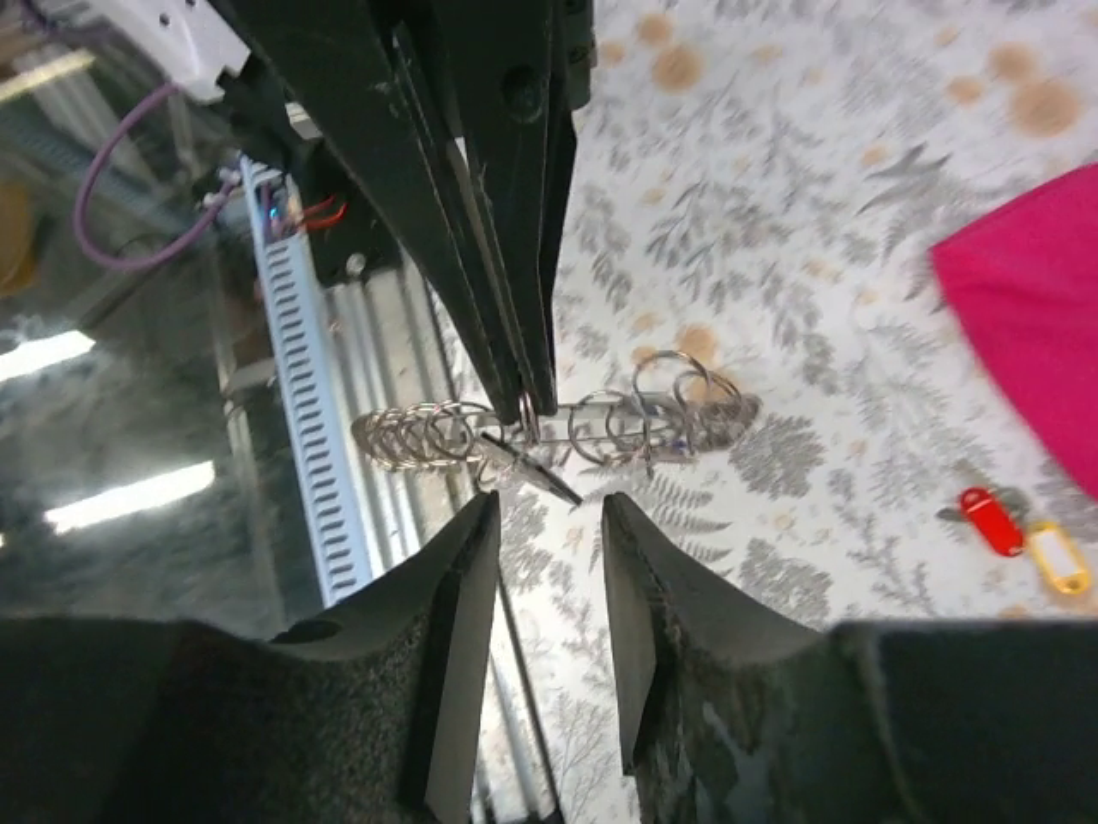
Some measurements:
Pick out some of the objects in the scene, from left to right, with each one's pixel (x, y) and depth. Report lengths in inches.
red plastic clip: [980, 507]; 17.1 in
red cloth: [1021, 280]; 17.3 in
yellow plastic clip: [1055, 553]; 16.6 in

